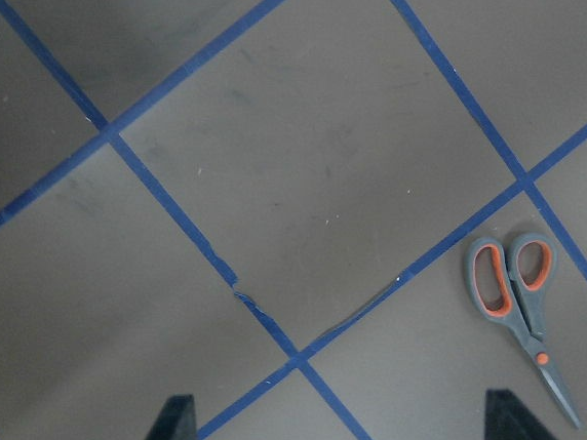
In this picture, how far from the camera is the surface at (122, 53)? Use mm. The surface at (122, 53) sits about 364 millimetres away.
how far the surface at (107, 408) from the surface at (64, 167)
Use mm. My estimate is 198 millimetres.
Compute the norm of the vector from the surface at (283, 207) to the surface at (494, 256). Use mm. Just about 177 millimetres.
Calculate the distance from the surface at (96, 266) to the surface at (381, 78). Use mm. They're about 269 millimetres apart.
What's the depth to the surface at (381, 78)? Use mm. Around 375 millimetres.
